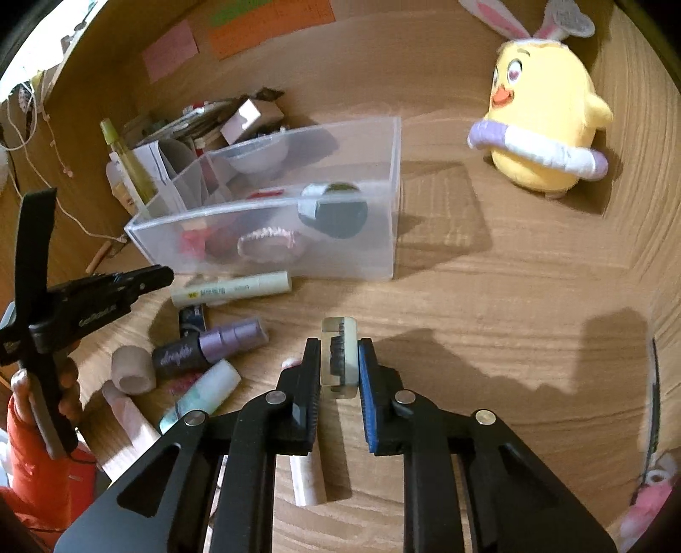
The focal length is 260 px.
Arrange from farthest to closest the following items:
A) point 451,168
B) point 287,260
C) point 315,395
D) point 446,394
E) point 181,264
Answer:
point 451,168 > point 181,264 > point 287,260 > point 446,394 > point 315,395

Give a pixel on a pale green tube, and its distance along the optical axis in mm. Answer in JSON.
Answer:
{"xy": [231, 289], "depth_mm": 191}

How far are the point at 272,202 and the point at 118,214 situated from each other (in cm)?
49.2

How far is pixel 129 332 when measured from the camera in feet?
0.697

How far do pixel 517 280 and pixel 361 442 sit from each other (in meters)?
0.150

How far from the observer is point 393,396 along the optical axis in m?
0.078

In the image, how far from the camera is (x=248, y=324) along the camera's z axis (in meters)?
0.164

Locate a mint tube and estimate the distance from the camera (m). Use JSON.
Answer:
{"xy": [201, 396], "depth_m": 0.137}

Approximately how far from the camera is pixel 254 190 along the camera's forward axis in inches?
13.02

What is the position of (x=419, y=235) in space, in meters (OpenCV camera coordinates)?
(0.070, -0.039, 0.210)

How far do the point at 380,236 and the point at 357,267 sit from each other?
0.034 meters

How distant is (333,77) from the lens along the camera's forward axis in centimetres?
29.1

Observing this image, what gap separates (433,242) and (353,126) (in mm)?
147

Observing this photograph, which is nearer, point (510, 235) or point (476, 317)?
point (476, 317)

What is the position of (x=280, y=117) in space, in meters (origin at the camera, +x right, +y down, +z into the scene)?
(-0.085, -0.257, 0.342)

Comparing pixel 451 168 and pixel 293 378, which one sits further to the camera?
pixel 451 168

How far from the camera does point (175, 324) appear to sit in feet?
0.671

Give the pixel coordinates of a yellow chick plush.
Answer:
(541,115)

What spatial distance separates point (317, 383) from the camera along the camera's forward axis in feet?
0.289

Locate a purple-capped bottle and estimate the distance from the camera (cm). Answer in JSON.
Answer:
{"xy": [208, 347], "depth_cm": 15.3}

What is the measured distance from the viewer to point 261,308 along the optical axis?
7.67 inches
